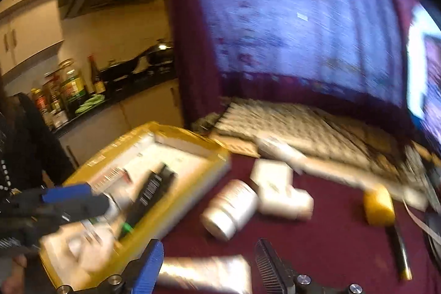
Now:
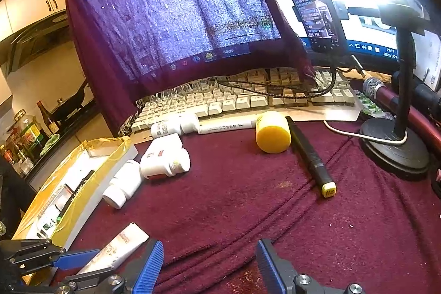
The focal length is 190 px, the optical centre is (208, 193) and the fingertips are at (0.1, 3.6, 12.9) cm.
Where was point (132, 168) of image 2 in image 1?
[249, 196]
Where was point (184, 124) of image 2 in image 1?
[297, 157]
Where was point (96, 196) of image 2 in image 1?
[182, 209]
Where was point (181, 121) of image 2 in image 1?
[291, 151]
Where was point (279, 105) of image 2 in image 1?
[376, 172]
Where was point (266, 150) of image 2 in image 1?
[370, 222]
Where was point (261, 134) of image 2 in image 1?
[376, 210]
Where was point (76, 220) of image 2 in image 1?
[154, 233]
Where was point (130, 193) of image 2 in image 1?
[240, 225]
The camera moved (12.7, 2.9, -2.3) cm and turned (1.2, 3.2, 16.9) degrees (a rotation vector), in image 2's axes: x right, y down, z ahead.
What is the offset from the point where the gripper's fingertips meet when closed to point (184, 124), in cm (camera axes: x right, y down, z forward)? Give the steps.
Same point in image 1: (297, 157)
Lens distortion: too large to triangulate
Depth ≈ 27.8 cm
Right of the camera ≈ -3.7 cm
Down from the camera ≈ -10.6 cm
Offset = (right, down, depth) − fingertips = (-3.7, -10.6, 27.8) − (0.1, 3.6, 12.9) = (-3.8, -14.2, 14.9) cm
Is that point where the fingertips would close? no
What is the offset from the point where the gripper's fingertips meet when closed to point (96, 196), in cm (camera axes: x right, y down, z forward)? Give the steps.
Same point in image 1: (182, 209)
Lens distortion: too large to triangulate
Depth ≈ 24.4 cm
Right of the camera ≈ -16.5 cm
Down from the camera ≈ 0.5 cm
Offset = (right, down, depth) − fingertips = (-16.5, 0.5, 24.4) − (0.1, 3.6, 12.9) = (-16.6, -3.1, 11.5) cm
Is that point where the fingertips would close? no
